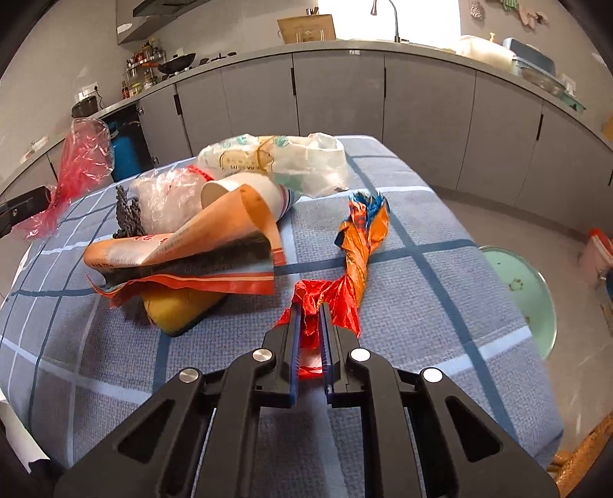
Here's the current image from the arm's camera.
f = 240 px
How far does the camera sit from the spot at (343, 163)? approximately 170 mm
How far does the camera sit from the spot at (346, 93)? approximately 903 mm
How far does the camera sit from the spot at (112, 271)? approximately 133 mm
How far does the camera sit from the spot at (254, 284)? approximately 144 mm
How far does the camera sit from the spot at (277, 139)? approximately 183 mm
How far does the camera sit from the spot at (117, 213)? approximately 223 mm
